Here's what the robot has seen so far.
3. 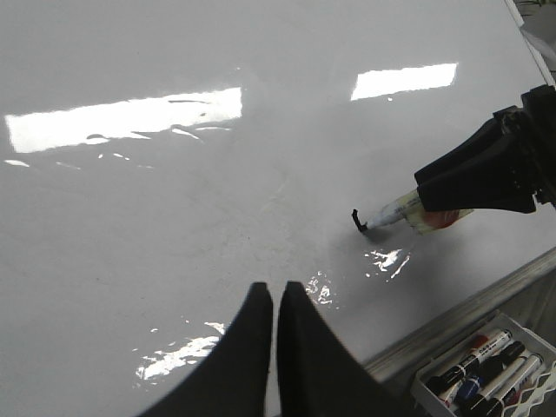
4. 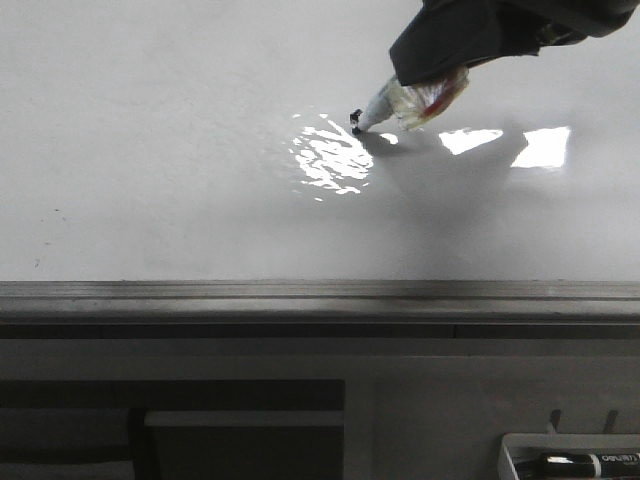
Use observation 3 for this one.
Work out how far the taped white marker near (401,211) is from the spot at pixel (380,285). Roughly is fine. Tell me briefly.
Estimated: 6 centimetres.
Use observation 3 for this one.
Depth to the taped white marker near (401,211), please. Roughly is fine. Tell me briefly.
About 33 centimetres.
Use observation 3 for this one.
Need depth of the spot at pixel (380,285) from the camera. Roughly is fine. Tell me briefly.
Approximately 34 centimetres.
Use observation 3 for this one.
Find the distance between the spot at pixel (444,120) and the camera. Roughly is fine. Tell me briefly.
About 45 centimetres from the camera.
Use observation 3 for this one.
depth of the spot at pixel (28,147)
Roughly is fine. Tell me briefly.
About 24 centimetres.
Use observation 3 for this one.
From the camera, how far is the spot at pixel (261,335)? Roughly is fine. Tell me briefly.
8 centimetres from the camera.
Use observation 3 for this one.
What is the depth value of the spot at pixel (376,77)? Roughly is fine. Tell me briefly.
Looks like 41 centimetres.
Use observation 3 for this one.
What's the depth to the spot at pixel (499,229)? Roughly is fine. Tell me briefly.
44 centimetres.
